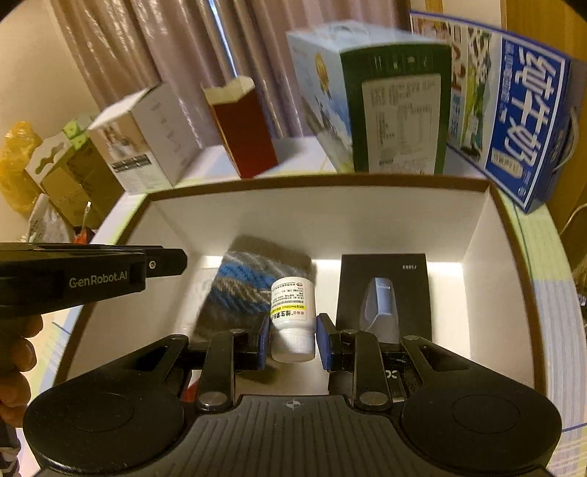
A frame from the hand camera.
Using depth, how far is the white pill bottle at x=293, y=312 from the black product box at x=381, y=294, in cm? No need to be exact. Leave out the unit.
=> 11
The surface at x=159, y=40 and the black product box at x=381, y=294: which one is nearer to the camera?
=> black product box at x=381, y=294
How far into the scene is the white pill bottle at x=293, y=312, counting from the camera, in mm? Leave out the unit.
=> 131
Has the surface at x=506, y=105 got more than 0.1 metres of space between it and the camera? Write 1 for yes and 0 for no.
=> 1
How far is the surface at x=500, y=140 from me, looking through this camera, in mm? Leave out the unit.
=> 262
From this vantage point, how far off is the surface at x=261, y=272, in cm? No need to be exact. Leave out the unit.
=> 26
